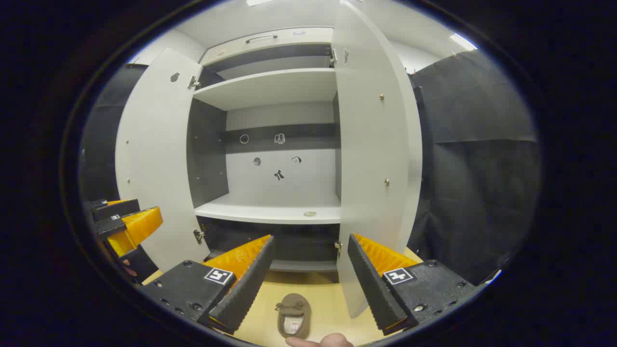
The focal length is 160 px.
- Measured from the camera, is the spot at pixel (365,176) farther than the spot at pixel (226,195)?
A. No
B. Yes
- A.
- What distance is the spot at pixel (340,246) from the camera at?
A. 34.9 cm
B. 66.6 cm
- A.
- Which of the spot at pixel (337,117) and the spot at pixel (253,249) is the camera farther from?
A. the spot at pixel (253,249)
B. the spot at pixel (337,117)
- B.
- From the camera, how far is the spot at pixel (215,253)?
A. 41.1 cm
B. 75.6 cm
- A.
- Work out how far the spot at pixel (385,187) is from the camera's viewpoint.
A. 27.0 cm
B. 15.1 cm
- B.
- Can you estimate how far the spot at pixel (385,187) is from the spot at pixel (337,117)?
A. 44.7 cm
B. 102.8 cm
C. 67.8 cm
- A.
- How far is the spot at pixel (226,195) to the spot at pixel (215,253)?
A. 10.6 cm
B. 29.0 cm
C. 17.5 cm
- B.
